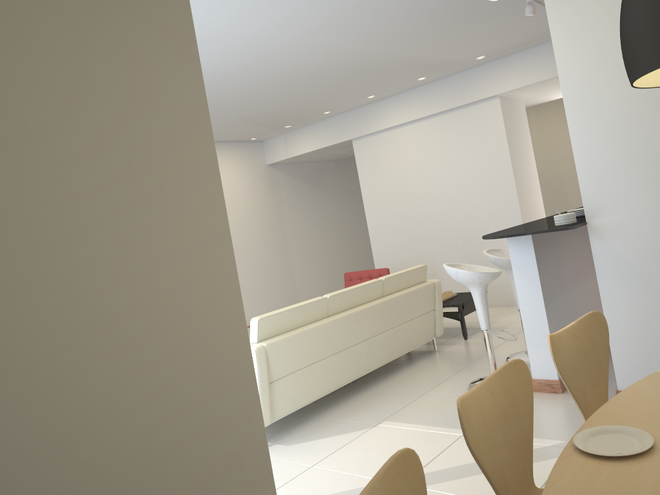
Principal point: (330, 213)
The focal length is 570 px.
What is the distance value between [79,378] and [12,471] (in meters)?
0.26

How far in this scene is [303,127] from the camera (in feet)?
31.4

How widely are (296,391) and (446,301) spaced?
257 cm

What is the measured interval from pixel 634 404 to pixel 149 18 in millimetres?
2060

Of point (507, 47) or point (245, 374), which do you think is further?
point (507, 47)

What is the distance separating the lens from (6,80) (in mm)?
1542

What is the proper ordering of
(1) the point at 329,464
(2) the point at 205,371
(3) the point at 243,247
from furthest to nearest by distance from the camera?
(3) the point at 243,247 > (1) the point at 329,464 > (2) the point at 205,371

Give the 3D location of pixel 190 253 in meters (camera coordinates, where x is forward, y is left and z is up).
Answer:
(1.89, 0.46, -0.13)

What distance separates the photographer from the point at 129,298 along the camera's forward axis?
5.61 ft

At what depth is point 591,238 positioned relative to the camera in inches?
147

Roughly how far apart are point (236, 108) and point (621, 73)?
16.2 ft

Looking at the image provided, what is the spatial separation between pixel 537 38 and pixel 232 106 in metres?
3.76

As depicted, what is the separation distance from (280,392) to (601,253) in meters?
2.42

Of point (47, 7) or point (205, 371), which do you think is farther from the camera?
point (205, 371)

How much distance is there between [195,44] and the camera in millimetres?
2039

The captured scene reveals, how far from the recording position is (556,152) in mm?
10368

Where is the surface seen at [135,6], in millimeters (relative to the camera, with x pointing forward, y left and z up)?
(1876, 641, 681)

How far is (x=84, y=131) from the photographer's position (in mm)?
1684

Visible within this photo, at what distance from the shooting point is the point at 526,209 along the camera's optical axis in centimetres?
753

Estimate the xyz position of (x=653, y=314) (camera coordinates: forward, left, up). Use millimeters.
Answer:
(3534, -2002, -622)

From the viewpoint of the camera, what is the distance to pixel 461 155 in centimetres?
783

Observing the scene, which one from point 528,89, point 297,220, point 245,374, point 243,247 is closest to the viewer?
point 245,374

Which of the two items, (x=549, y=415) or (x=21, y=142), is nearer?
(x=21, y=142)
